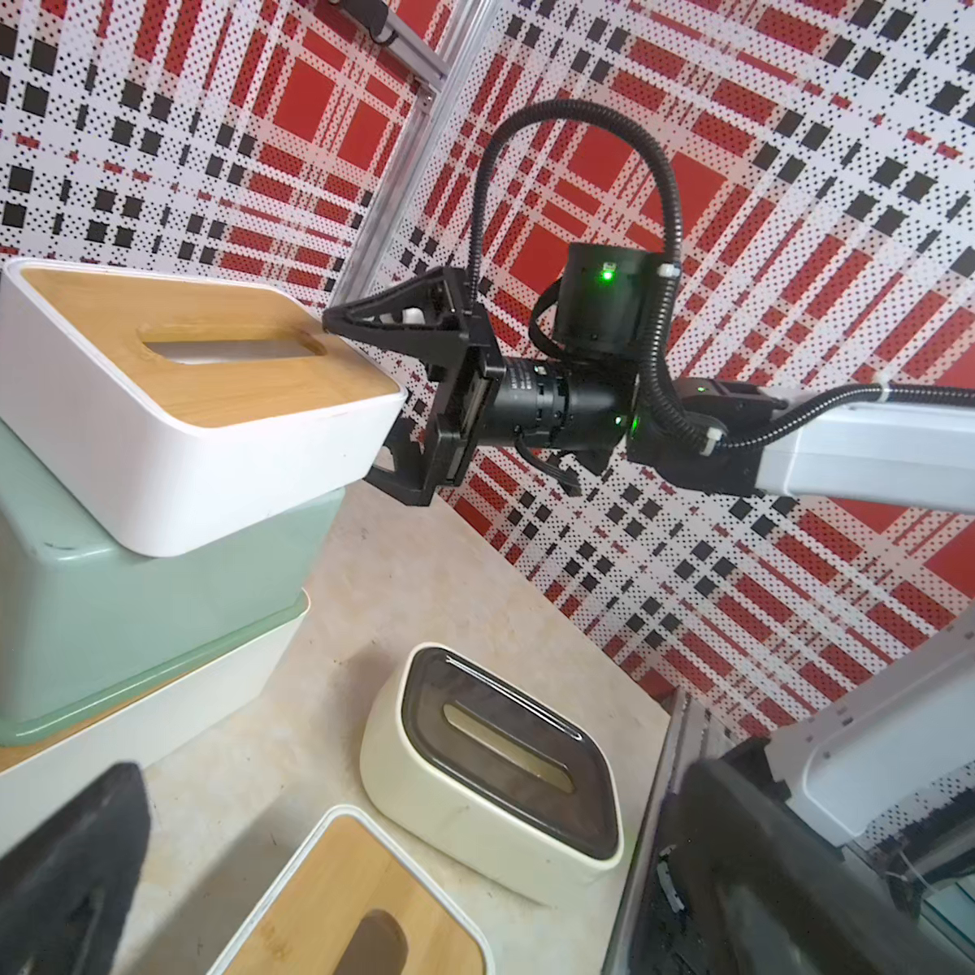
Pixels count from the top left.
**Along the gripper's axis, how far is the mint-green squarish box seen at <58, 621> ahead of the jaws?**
106 mm

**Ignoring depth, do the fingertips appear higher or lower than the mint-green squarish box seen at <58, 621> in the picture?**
Lower

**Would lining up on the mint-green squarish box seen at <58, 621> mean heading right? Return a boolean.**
False

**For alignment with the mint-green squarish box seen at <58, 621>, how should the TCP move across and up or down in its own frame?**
Left by 138 mm / down by 54 mm

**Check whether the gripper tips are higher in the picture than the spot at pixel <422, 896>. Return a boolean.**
True

